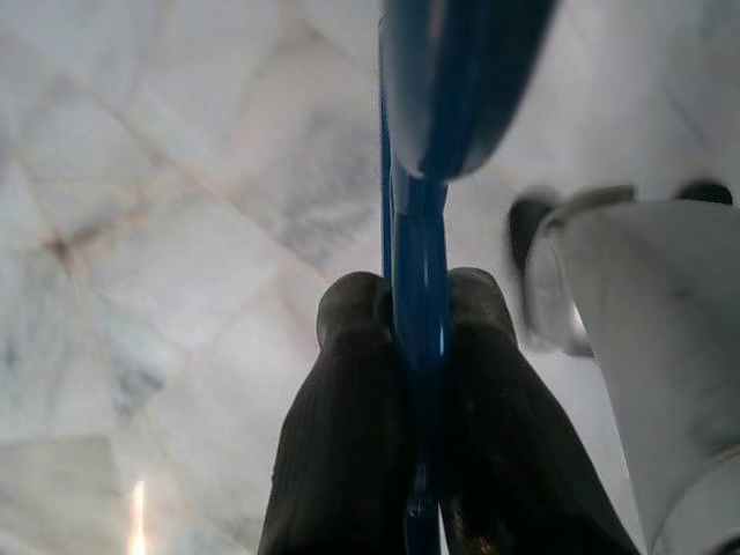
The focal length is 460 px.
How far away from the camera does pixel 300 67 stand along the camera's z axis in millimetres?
560

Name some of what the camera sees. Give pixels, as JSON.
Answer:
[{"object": "blue hanger", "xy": [421, 266]}]

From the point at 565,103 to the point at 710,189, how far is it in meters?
0.196

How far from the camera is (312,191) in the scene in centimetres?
59.3

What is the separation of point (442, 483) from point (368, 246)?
539mm

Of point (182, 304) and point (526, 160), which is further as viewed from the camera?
point (182, 304)

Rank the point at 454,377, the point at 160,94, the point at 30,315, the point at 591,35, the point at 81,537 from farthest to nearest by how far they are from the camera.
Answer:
the point at 81,537
the point at 30,315
the point at 160,94
the point at 591,35
the point at 454,377

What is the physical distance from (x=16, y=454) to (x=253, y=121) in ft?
2.218

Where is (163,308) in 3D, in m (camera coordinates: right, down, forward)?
(-0.298, 0.036, 0.654)

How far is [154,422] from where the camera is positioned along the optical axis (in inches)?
27.54

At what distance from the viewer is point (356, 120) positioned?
1.862 feet

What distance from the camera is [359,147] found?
575 mm

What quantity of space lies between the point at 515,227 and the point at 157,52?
1.625 ft

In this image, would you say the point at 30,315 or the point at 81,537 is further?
the point at 81,537

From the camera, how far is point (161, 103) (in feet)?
1.930

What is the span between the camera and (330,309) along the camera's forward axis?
0.084 metres

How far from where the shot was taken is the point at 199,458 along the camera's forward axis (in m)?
0.705

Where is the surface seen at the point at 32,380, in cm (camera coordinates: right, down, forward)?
(-52.8, 15.1, 71.0)
